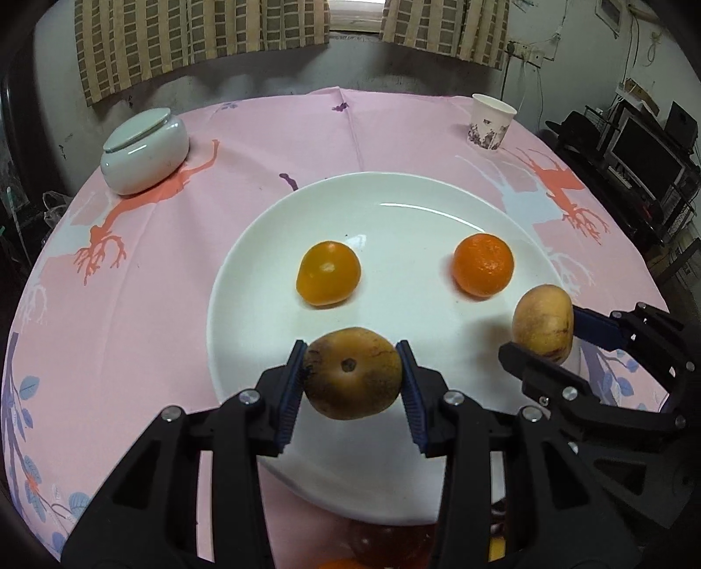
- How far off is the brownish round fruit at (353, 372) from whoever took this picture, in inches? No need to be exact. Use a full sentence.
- The brownish round fruit at (353, 372) has a depth from the camera of 4 in.
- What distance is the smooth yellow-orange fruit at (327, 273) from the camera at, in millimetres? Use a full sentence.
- In camera coordinates, the smooth yellow-orange fruit at (327, 273) has a depth of 159 mm.
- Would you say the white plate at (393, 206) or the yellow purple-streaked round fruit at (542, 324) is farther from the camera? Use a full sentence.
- Of the white plate at (393, 206) and the yellow purple-streaked round fruit at (542, 324), the one farther from the camera is the white plate.
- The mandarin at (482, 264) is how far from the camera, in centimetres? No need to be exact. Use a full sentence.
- From the viewpoint of this photo, the mandarin at (482, 264) is 17 cm away.
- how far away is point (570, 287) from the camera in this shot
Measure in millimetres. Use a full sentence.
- From where the picture was taken, point (570, 287) is about 207 mm away.
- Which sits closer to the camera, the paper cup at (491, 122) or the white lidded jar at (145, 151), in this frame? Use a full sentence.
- Checking the paper cup at (491, 122) against the white lidded jar at (145, 151), the one with less depth is the white lidded jar.
